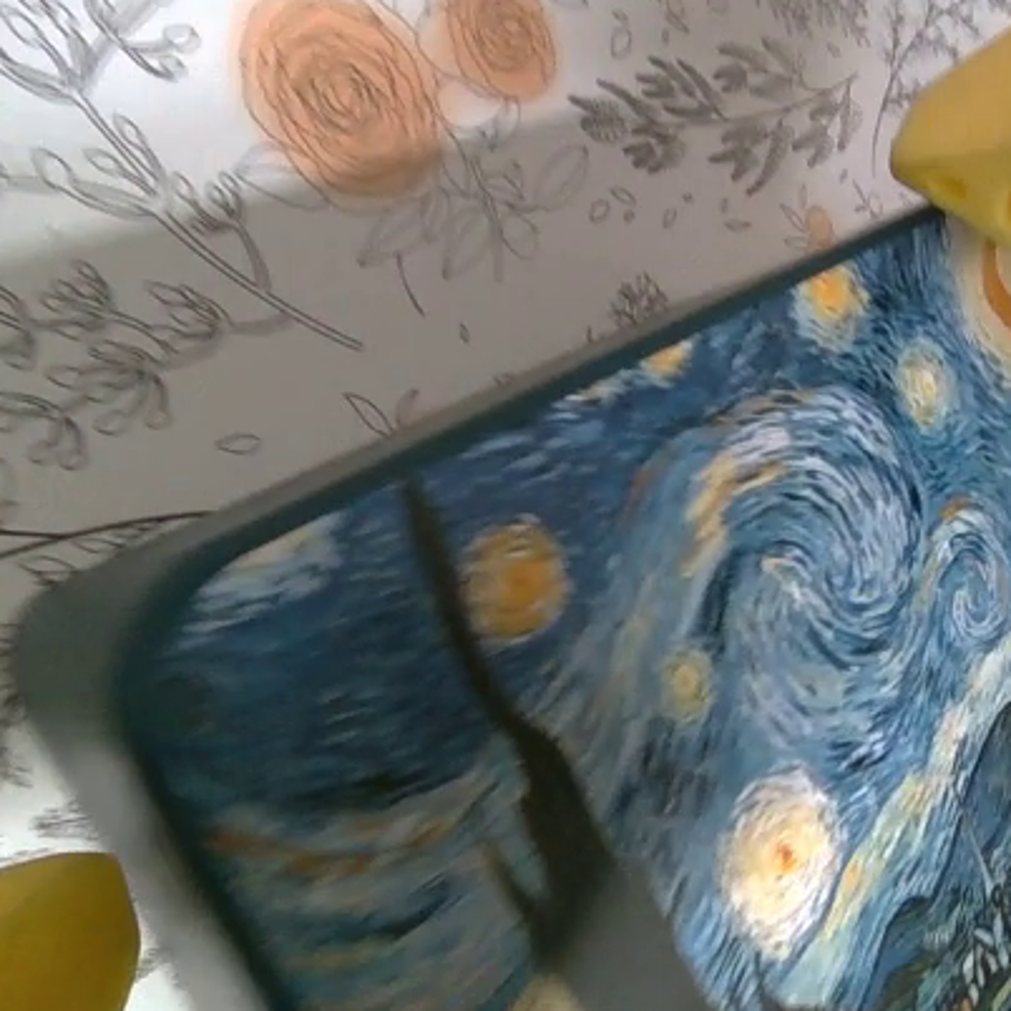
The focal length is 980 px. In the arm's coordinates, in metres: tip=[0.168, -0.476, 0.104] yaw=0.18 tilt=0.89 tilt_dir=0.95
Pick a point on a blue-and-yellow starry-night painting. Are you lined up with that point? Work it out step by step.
Blue-and-yellow starry-night painting: at (795, 813)
Where the gripper would land, going straight down: (553, 873)
Error right in the image ≈ 0.041 m
Error up in the image ≈ 0.001 m
Image right, in the arm's axes = (cos(yaw), sin(yaw)) = (cos(0.18), sin(0.18)) = (0.984, 0.179)
Image up, in the arm's axes = (-sin(yaw), cos(yaw)) = (-0.179, 0.984)
Move = error right × image right + error up × image up = 0.041 × (0.984, 0.179) + 0.001 × (-0.179, 0.984) = (0.040, 0.008) m
New position = tip + move = (0.168, -0.476) + (0.040, 0.008) = (0.208, -0.468) m
Distance to move = √(0.040² + 0.008²) = 0.041 m
Lined up (within 0.02 m)? 0.041 ≥ 0.02, so no
